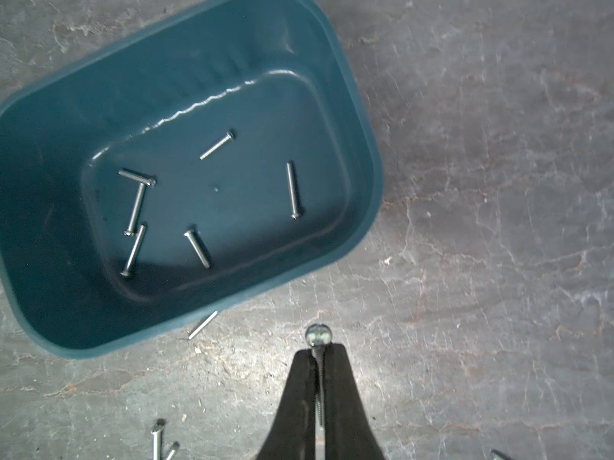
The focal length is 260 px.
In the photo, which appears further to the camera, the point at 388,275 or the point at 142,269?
the point at 142,269

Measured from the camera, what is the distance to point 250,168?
21.6cm

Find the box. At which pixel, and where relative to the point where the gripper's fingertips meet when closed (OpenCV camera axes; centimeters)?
(36,206), offset (-20.2, -6.4, 10.0)

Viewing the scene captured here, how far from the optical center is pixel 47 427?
0.245 metres

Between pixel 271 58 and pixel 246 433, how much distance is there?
0.286 meters

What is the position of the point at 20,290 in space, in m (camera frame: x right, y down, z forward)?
(-0.182, 0.036, 0.174)

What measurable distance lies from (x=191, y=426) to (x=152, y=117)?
247mm

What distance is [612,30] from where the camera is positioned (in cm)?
18.6

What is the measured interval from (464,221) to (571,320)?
4.26 inches

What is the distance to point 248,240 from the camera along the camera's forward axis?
0.217m

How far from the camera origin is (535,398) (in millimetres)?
196

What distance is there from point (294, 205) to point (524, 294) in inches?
7.62

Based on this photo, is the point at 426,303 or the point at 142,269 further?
the point at 142,269

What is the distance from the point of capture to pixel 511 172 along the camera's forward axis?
0.196 metres

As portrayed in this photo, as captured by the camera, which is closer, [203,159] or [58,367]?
[203,159]

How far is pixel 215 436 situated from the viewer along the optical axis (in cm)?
22.6

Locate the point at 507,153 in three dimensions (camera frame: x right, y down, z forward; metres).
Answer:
(0.160, -0.057, 0.196)

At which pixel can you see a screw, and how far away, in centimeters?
(318, 335), 9.7 centimeters

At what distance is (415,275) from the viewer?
205mm
